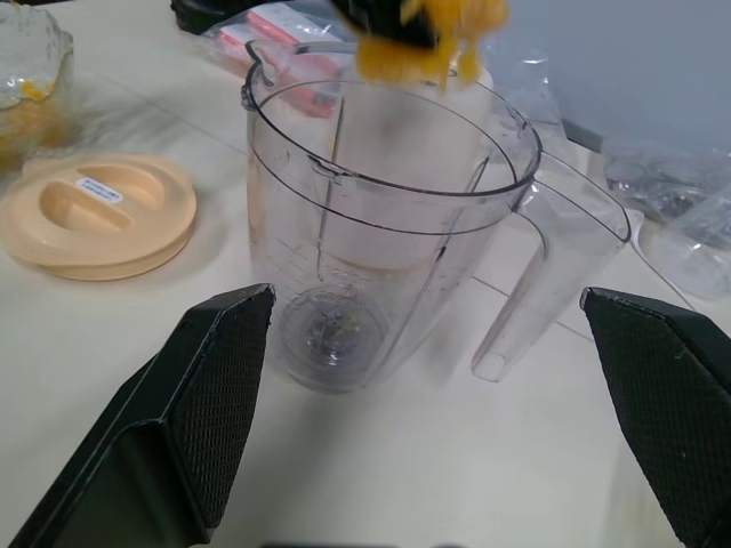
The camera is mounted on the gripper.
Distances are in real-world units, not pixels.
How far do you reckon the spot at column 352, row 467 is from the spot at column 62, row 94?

approx 38.0 centimeters

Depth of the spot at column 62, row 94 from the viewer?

I'd say 37.6 centimeters.

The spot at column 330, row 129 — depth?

Roughly 25.6 centimeters from the viewpoint.

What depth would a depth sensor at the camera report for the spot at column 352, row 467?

The depth is 25.8 centimeters.

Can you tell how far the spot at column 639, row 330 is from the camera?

About 8.0 centimeters.

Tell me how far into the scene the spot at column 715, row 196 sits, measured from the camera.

I'd say 42.6 centimeters.

